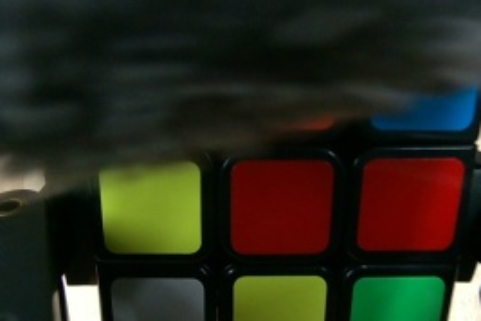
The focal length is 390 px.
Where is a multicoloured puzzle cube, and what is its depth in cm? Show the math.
Pixel: (281, 247)
Edge pixels: (98, 222), (463, 222)
Size in the image = 463 - 98 = 365 px
True size ≈ 6.2 cm
Distance = focal length · true size / size in the image = 390 · 6.2 / 365 = 6.6 cm
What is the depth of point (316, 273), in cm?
6.8
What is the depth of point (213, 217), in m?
0.07
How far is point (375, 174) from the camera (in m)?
0.06
